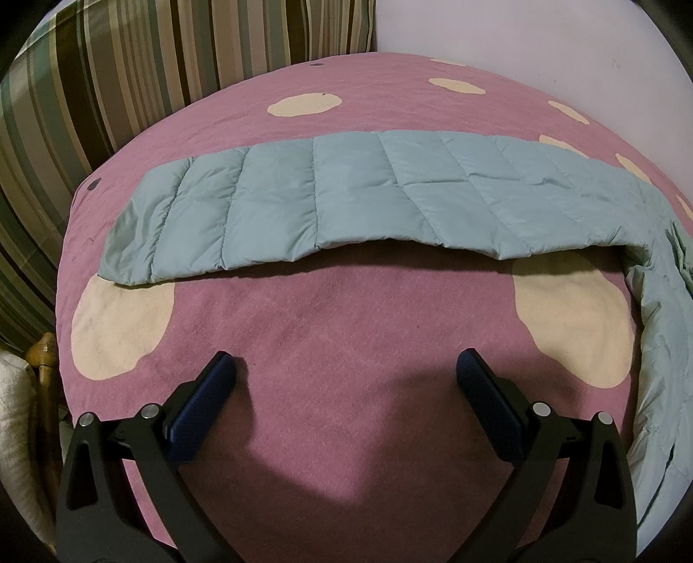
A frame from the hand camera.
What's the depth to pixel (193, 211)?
About 14.5 centimetres.

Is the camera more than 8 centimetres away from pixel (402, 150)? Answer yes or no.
Yes.

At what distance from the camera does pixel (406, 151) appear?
About 17.3 centimetres.

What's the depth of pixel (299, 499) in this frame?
About 7.1 centimetres.

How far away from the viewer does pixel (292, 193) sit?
About 14.9 centimetres.

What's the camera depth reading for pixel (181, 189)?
About 15.8 centimetres.

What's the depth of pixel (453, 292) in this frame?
About 11.8 centimetres.

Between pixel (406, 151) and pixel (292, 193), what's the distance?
About 8.9 centimetres.

